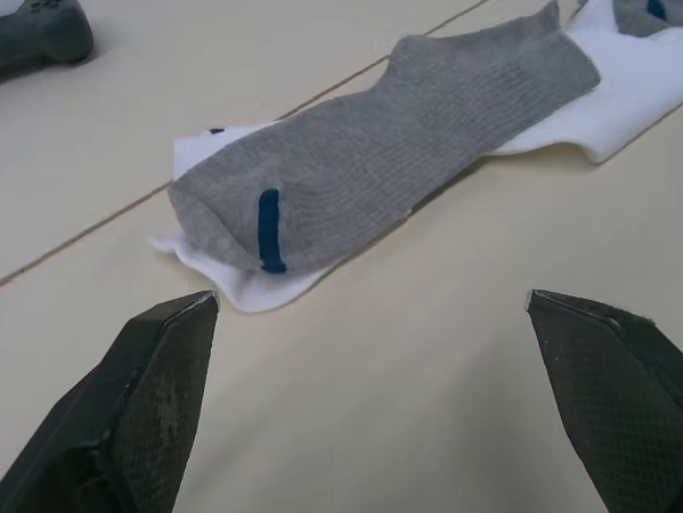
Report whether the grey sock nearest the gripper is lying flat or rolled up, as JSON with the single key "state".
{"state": "lying flat"}
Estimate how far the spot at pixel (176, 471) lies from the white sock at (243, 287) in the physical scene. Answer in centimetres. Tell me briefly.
Straight-line distance, the white sock at (243, 287) to the spot at pixel (176, 471): 9.7 cm.
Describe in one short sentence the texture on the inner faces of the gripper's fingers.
The inner faces have a fine, grid-like texture.
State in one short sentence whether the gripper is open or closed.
The gripper is open.
